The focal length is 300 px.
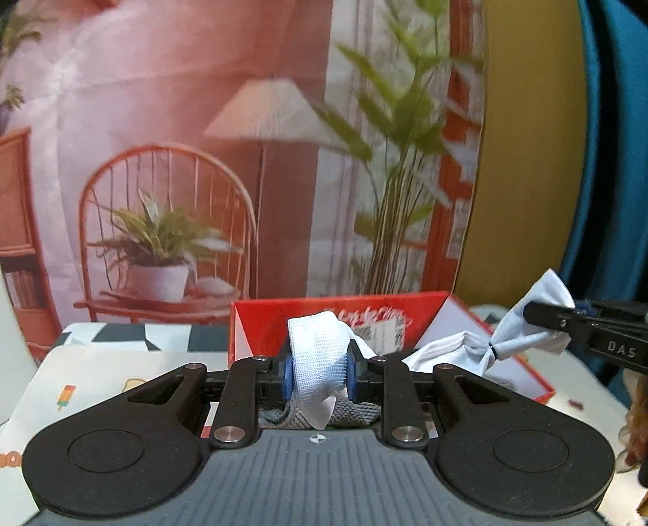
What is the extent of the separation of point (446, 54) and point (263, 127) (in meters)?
0.425

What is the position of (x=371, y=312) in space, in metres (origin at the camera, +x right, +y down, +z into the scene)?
(0.069, 0.051, 0.380)

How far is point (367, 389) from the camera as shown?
0.312 ft

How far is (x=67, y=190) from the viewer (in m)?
0.449

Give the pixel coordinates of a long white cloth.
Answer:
(446, 352)

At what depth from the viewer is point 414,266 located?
67.0 cm

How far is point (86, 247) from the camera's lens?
0.508 metres

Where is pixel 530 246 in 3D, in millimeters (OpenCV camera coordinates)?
(529, -65, 619)

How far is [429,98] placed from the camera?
51.7cm

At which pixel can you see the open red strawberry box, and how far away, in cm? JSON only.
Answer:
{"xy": [263, 324], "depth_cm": 35.2}

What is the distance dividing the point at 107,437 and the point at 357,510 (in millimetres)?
55

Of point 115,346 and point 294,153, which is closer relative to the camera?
point 115,346

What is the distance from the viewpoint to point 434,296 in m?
0.395

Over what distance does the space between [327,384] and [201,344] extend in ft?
1.241

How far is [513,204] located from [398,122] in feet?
1.129

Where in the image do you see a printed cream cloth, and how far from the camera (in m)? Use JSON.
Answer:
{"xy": [101, 372], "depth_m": 0.346}

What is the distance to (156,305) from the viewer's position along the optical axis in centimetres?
59.4

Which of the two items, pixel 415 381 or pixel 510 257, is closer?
pixel 415 381

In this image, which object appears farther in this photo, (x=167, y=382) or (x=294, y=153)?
(x=294, y=153)

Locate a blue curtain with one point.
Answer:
[608, 162]

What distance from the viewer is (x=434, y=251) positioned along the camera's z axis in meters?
0.664
